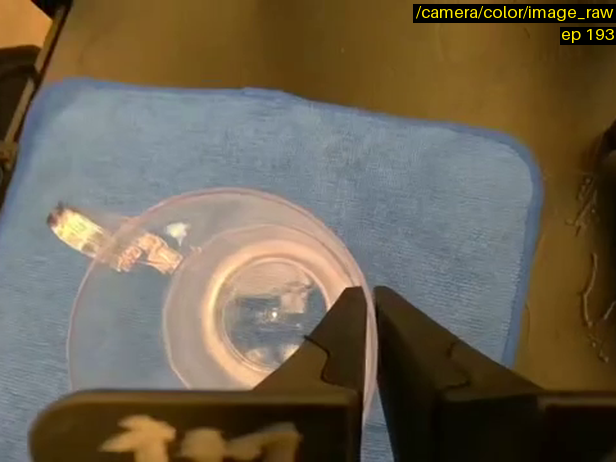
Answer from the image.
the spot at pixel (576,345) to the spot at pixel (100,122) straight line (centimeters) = 28.6
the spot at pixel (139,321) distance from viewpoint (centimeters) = 15.5
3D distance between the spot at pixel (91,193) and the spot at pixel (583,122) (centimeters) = 27.3
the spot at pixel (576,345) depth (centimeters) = 17.8
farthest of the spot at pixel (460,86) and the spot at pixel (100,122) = spot at pixel (100,122)
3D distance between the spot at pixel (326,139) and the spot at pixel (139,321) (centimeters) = 13.3
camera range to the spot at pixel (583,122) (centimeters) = 20.3
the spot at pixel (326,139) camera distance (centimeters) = 22.7
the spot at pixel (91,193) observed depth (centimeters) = 24.5
